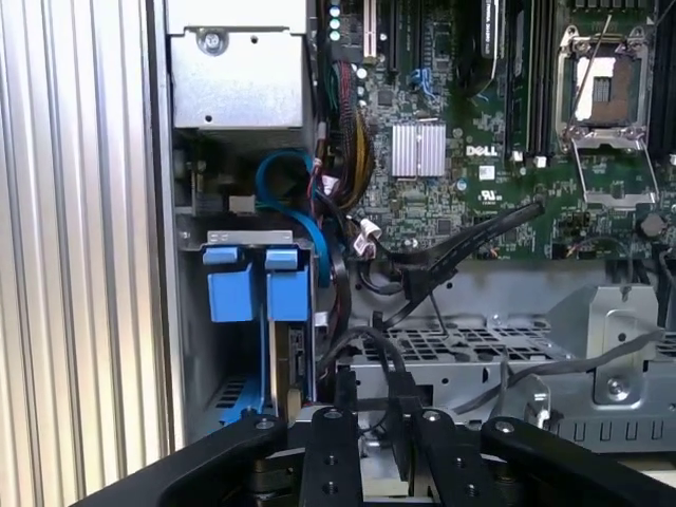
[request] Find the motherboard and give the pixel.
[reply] (455, 105)
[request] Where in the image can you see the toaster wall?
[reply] The camera can't see the toaster wall from here.
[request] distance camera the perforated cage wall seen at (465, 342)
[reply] 33.1 cm
